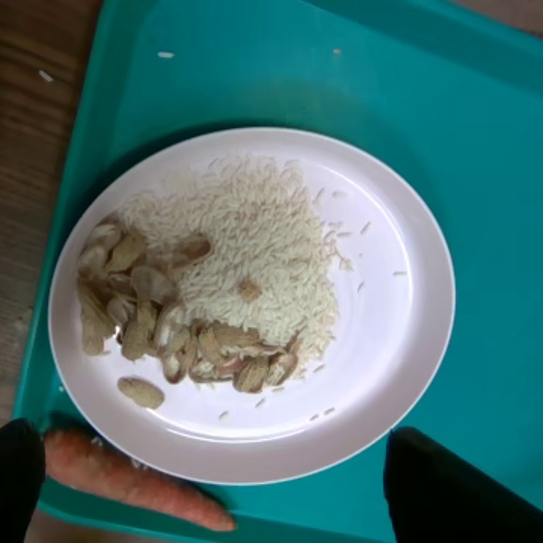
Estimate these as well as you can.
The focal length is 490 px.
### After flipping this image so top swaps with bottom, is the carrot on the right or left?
left

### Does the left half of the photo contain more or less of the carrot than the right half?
more

